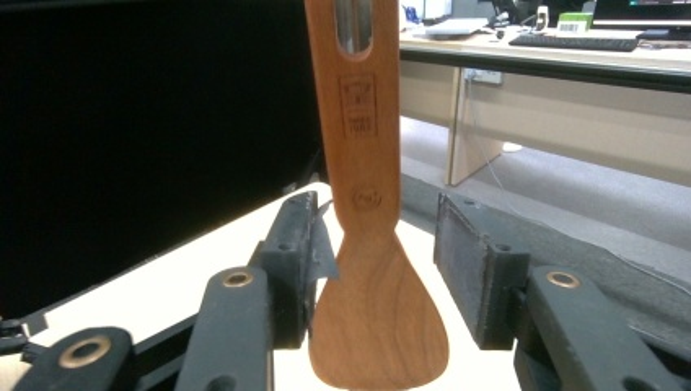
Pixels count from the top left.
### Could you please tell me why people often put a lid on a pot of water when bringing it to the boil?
A lid traps heat and steam, so the water boils sooner and less energy is used.

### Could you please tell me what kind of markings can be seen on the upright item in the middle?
It has dark stamped markings, including a rectangular emblem and a smaller logo below it.

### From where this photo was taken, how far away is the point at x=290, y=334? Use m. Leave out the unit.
0.077

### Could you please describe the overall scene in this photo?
A wooden utensil stands upright between the two dark jaws of a gripper, above a bright white surface. A large black area fills the left side, and on the right there is a desk with a keyboard and other items on it. The setting looks like an office or a lab.

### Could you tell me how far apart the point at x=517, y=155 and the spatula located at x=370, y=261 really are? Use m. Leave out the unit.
2.325

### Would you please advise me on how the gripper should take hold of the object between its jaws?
It should close gently and evenly on the narrow neck, so that the wood isn't scratched or knocked over.

